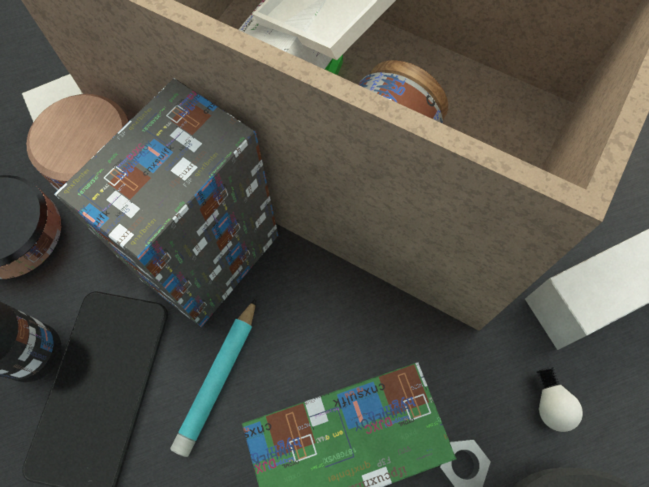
camera range to the bulb at 558,403	0.41 metres
camera range to the box at 352,436	0.36 metres
camera range to the marker at 213,383	0.43 metres
camera range to the surface at 87,76	0.43 metres
camera range to the surface at 200,388	0.43 metres
